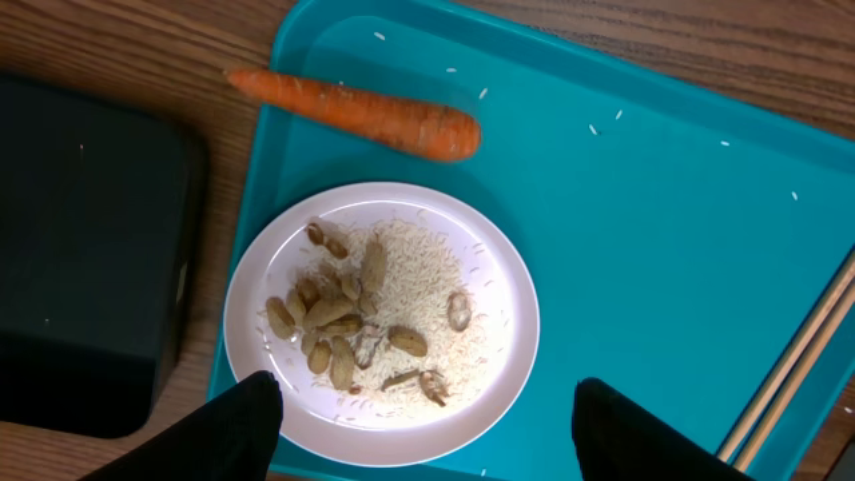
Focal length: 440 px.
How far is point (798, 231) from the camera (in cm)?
28.0
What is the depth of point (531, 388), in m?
0.298
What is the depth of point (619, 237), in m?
0.272
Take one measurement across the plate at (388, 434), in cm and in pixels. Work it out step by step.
Real span ≈ 18.6 cm
Edges: (225, 324), (539, 324)
Span in pixels = 539 - 225 = 314 px
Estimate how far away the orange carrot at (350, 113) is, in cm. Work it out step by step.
Real span ≈ 12.2 cm
Edges: (240, 90), (479, 141)
Span in pixels = √((479 - 240)² + (141 - 90)²) = 244 px
Depth = focal length · real span / span in pixels = 440 · 12.2 / 244 = 22.0 cm
